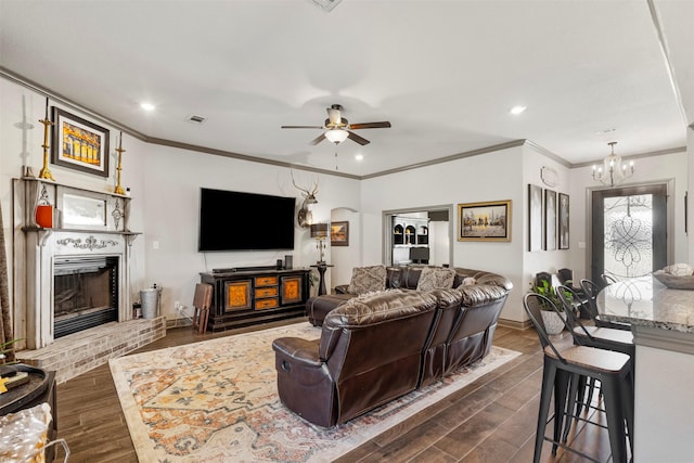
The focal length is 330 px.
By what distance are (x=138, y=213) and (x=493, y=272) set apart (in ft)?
17.8

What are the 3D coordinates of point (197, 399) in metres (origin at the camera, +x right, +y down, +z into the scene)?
(-1.27, 1.43, 2.83)

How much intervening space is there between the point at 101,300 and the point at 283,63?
375 centimetres

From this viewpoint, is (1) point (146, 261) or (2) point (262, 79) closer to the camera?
(2) point (262, 79)

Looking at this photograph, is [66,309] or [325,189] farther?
[325,189]

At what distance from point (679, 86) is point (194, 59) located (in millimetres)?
3752

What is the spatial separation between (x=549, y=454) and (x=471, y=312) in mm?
1119

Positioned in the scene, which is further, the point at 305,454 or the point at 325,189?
the point at 325,189

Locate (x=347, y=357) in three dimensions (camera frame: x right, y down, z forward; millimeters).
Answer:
(4, 829, 2189)

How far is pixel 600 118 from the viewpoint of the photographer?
4133mm

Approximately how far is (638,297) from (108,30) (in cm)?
393

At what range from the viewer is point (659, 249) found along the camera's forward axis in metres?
5.44

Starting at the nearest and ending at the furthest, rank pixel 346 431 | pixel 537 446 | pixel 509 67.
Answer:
1. pixel 537 446
2. pixel 346 431
3. pixel 509 67

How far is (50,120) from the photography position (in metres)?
3.46

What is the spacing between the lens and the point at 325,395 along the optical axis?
89.7 inches

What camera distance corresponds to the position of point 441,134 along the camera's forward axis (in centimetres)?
482

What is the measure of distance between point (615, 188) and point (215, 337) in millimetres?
7101

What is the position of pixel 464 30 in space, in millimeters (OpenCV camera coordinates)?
(861, -1469, 2434)

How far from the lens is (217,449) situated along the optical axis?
2174mm

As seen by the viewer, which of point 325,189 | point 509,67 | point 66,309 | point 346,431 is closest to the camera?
point 346,431

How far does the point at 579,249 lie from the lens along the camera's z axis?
6266 mm

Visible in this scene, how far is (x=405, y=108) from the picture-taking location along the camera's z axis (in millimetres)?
3887

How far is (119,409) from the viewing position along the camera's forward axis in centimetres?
267
